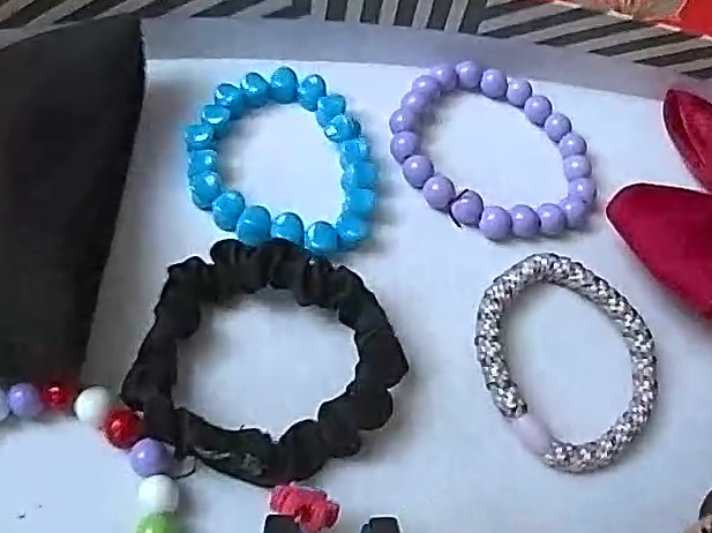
The breadth of the black scrunchie @ <247, 453> is about 61 millimeters.
Looking through the camera, the black scrunchie @ <247, 453> is about 160 millimeters away.
